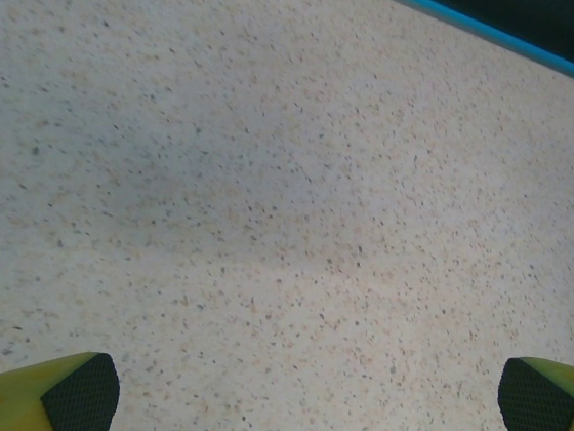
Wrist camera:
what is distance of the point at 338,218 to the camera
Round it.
~11 inches.
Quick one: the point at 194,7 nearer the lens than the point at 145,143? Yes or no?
No.
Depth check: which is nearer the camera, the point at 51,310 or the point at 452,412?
The point at 51,310.
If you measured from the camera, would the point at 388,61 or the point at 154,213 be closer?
The point at 154,213.
